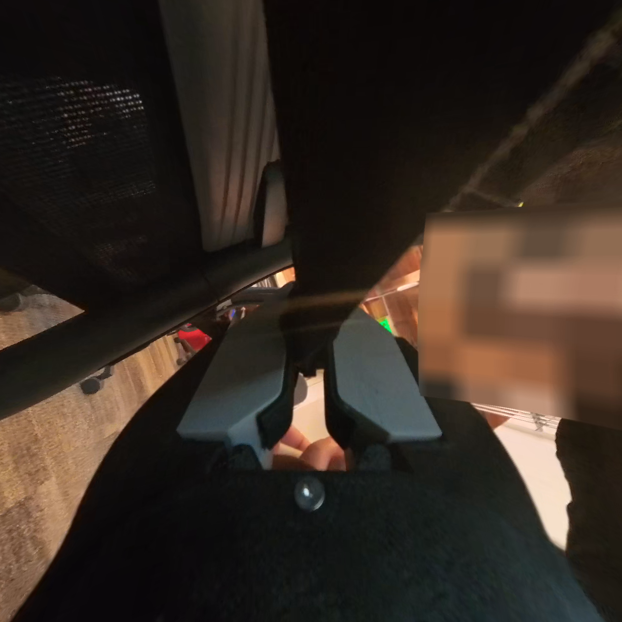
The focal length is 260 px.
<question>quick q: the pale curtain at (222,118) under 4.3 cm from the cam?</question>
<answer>Nope.</answer>
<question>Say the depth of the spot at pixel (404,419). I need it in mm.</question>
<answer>67 mm.</answer>
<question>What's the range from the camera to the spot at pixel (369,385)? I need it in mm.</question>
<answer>76 mm.</answer>
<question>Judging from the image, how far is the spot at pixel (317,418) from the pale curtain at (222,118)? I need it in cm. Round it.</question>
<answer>431 cm.</answer>
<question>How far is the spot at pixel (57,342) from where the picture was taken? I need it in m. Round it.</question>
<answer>0.14 m.</answer>
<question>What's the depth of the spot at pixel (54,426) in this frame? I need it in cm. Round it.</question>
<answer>76 cm.</answer>
